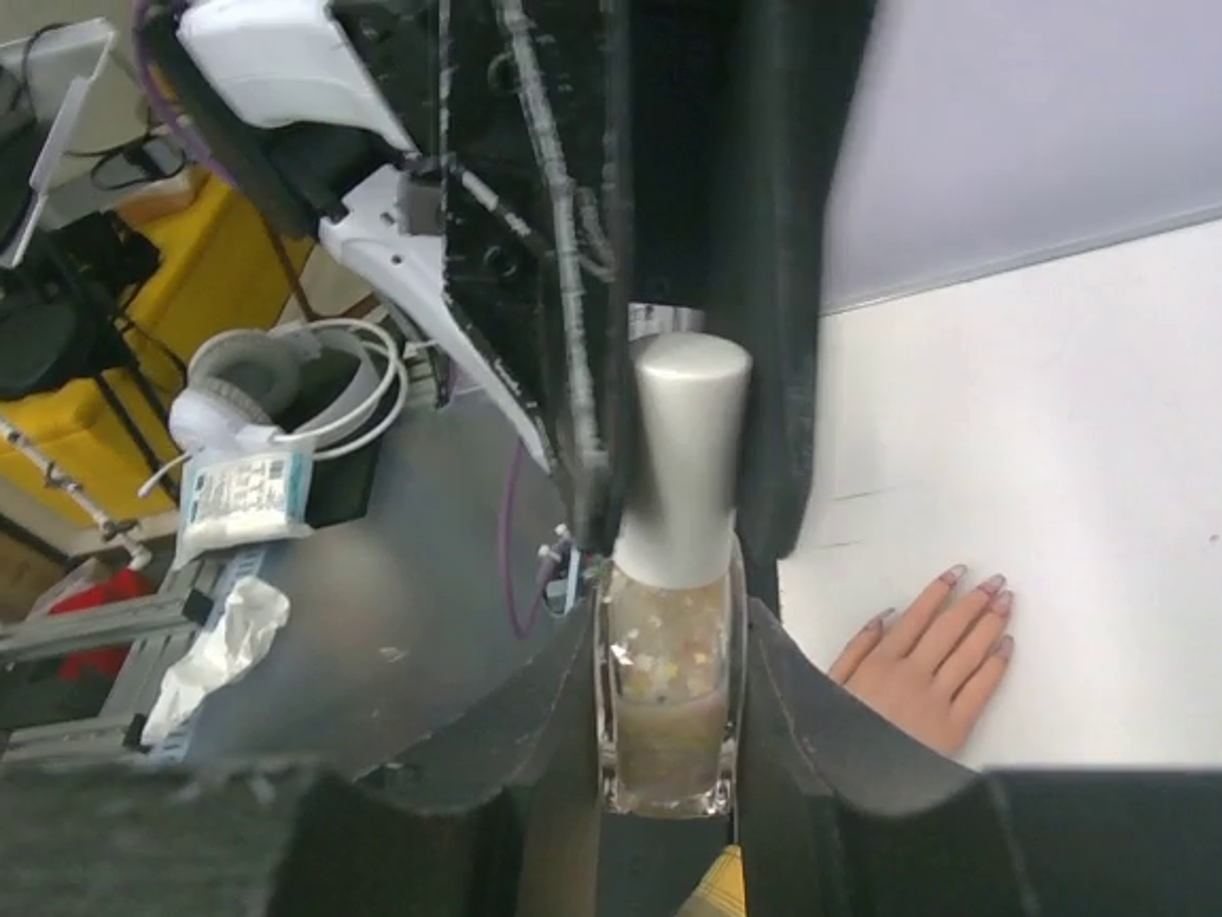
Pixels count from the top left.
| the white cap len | 3.4cm |
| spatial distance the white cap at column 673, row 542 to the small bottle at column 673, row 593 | 0.7cm |
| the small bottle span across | 2.0cm |
